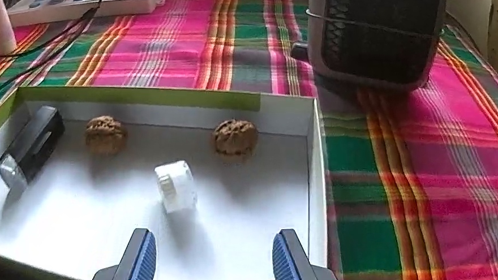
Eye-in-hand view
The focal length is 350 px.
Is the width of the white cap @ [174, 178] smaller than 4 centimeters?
yes
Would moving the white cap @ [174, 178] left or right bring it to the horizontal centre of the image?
right
